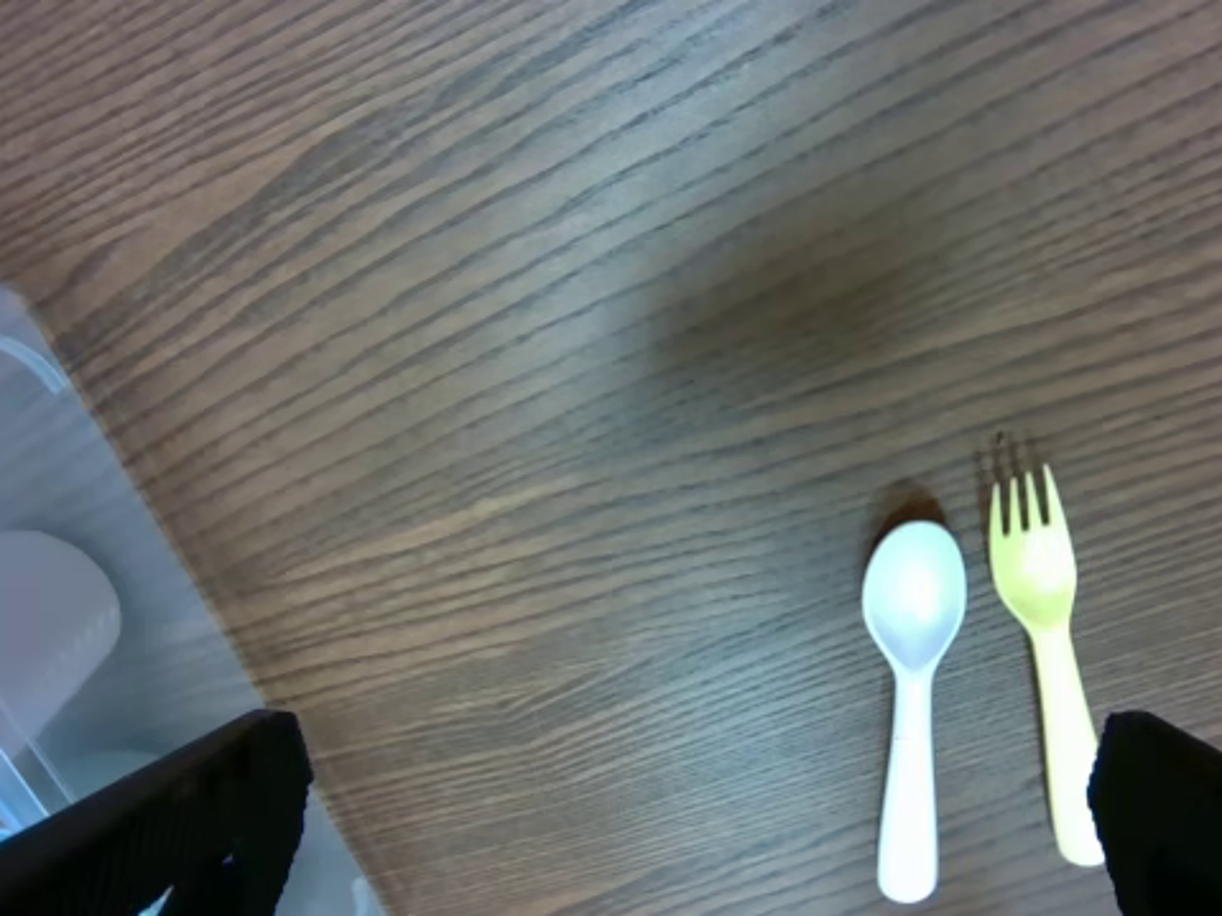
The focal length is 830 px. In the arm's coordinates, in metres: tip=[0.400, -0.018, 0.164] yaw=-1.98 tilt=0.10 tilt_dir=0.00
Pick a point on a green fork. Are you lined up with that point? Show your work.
Green fork: pixel (1031, 549)
Spot straight below the gripper: (711, 385)
Error right in the image: about 0.101 m
Error up in the image: about -0.049 m
Image right, in the arm's axes = (cos(yaw), sin(yaw)) = (cos(-1.98), sin(-1.98)) = (-0.398, -0.917)
Image up, in the arm's axes = (-sin(yaw), cos(yaw)) = (0.917, -0.398)
Move = error right * image right + error up * image up = 0.101 * (-0.398, -0.917) + (-0.049) * (0.917, -0.398) = (-0.085, -0.073) m
Target = tip + move = (0.400, -0.018) + (-0.085, -0.073) = (0.315, -0.091) m
Length of the move = sqrt((-0.085)^2 + (-0.073)^2) = 0.112 m
Lined up (within 0.02 m)? 0.112 >= 0.02, so no
